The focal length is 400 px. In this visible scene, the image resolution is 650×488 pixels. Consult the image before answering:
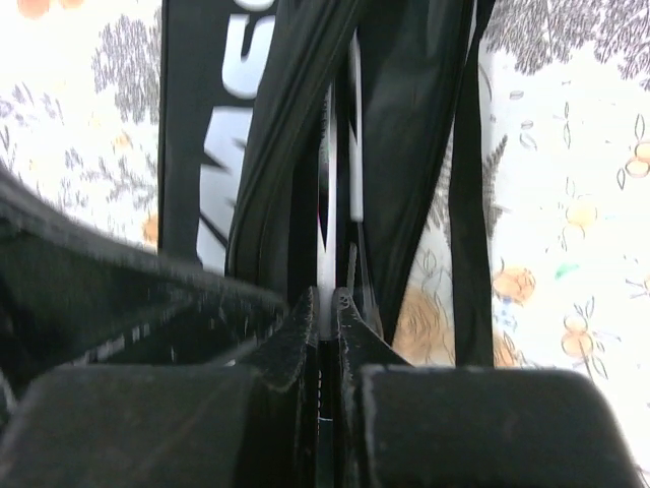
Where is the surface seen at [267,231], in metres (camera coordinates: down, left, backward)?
(-0.006, 0.023, -0.149)

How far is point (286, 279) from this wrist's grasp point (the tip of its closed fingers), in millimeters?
17

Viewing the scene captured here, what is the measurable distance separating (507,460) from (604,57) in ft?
0.694

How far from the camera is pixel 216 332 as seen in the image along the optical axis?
0.130 meters

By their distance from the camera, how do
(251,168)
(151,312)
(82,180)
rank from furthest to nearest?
1. (82,180)
2. (251,168)
3. (151,312)

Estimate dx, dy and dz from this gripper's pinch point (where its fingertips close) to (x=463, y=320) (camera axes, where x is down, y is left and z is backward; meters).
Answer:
(0.017, -0.070, -0.051)

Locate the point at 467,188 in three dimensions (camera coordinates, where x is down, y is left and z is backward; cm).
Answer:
(-3.0, -6.9, -19.8)

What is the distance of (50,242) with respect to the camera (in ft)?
0.347

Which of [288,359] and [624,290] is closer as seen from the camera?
[288,359]

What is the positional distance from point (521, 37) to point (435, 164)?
0.237 feet

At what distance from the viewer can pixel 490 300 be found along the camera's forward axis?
0.196 metres

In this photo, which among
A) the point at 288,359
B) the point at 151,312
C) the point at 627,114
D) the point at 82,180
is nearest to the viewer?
the point at 288,359

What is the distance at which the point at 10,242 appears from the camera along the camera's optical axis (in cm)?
10.2

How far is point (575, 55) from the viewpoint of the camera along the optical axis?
0.182 metres

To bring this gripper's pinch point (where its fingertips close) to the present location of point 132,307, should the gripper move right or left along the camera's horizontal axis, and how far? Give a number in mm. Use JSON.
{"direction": "left", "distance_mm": 57}

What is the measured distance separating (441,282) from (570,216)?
6.7 centimetres

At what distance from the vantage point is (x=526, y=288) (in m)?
0.191

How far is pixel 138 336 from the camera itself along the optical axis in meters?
0.119

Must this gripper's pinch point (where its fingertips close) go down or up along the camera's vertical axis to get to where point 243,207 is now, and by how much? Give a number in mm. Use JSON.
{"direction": "up", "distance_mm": 34}

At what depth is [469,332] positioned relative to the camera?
199mm

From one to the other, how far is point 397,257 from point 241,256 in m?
0.078

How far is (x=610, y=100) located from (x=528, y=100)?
0.034 metres

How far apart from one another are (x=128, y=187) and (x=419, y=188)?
199 millimetres

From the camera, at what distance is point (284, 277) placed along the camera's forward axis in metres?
0.153

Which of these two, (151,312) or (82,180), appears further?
(82,180)

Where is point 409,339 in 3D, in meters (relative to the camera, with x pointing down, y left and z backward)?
(0.048, -0.043, -0.210)

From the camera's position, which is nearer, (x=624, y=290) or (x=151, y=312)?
(x=151, y=312)
